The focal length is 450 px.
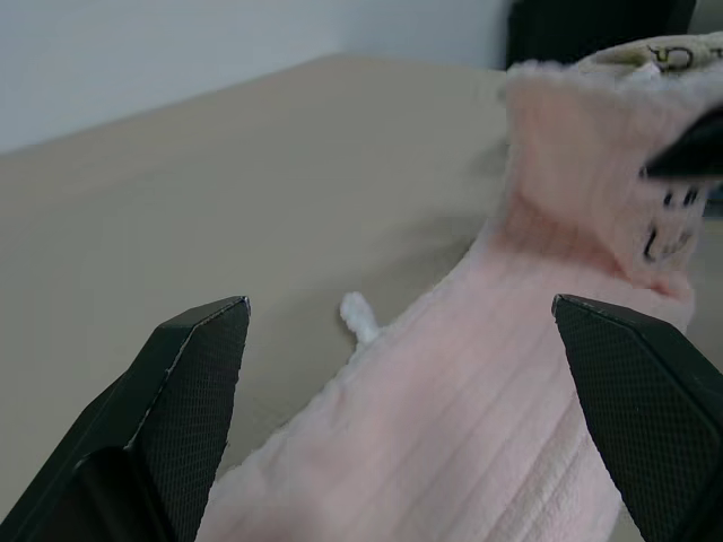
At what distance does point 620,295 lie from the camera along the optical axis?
8.67 inches

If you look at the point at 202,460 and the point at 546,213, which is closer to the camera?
the point at 202,460

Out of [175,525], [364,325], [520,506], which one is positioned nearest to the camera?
[175,525]

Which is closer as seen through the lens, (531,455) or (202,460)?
(202,460)

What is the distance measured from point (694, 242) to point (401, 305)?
14.2 centimetres

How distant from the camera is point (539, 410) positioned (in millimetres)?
168

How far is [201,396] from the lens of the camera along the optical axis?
76 mm

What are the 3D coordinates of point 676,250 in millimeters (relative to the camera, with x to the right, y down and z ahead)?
(149, -12, 207)

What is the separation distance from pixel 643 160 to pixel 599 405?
0.129m

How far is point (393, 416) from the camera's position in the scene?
0.591 feet

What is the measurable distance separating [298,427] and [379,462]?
35 mm

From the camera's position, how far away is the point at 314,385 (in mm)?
197

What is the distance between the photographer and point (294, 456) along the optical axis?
168 mm

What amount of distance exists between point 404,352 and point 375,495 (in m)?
0.068

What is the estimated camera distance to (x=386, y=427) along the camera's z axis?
17.6 cm

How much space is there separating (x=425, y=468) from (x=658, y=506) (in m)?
0.103

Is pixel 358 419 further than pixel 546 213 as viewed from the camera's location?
No

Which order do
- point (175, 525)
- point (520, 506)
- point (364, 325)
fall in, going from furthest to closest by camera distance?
point (364, 325)
point (520, 506)
point (175, 525)

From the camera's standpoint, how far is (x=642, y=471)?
0.071m

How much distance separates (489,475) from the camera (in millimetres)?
152

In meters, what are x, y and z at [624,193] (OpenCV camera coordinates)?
(0.114, -0.035, 0.190)

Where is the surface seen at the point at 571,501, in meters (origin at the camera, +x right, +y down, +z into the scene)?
(0.069, 0.075, 0.145)

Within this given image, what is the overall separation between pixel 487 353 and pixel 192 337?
5.93 inches
